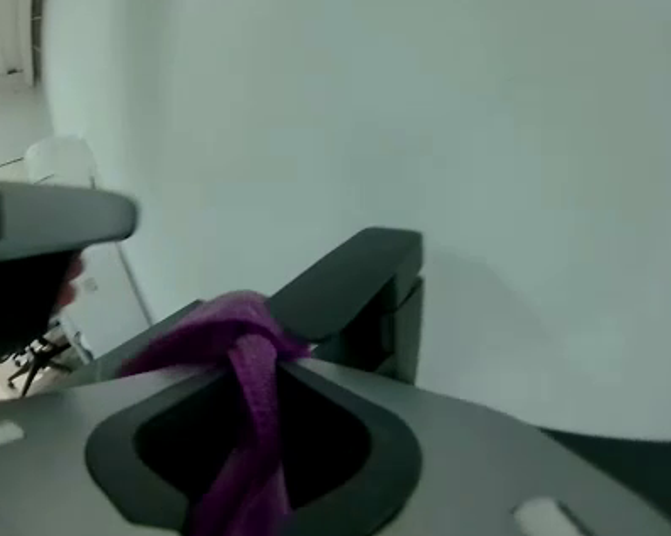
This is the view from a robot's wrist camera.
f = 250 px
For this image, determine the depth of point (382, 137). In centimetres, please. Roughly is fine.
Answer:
17 centimetres
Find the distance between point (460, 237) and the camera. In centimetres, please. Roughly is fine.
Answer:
18 centimetres
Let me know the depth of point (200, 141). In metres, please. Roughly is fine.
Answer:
0.26 metres
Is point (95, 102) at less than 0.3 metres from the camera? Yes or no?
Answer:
no
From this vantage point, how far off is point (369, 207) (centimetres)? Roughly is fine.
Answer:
20 centimetres
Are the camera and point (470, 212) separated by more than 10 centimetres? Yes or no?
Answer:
yes
